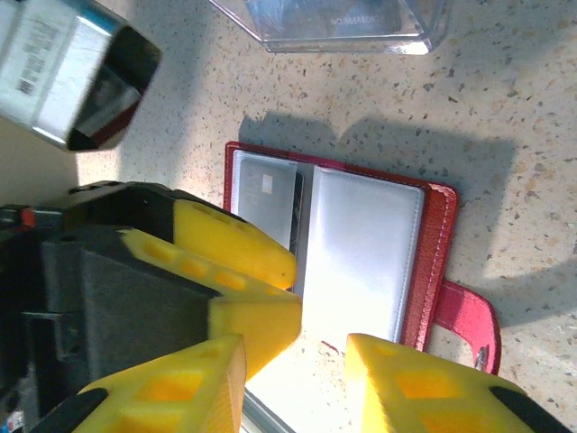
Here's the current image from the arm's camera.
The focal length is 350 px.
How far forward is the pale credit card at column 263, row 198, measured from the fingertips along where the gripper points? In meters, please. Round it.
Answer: 0.13 m
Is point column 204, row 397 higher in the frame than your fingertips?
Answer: no
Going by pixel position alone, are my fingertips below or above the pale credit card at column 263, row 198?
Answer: below
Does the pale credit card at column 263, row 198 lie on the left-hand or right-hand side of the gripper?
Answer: left
